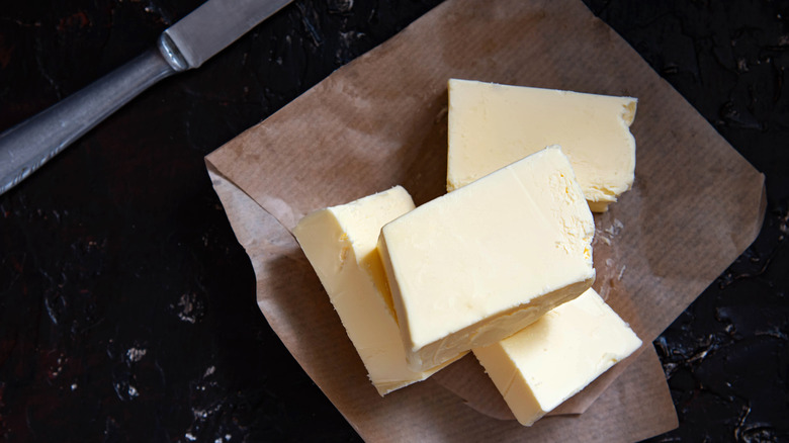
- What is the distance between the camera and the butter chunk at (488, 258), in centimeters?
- Approx. 29 cm.
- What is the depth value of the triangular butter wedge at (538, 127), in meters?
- Approx. 0.33 m.
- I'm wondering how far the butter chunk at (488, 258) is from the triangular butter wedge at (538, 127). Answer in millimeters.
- Approx. 67 mm.
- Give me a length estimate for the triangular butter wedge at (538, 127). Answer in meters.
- Approx. 0.07 m.
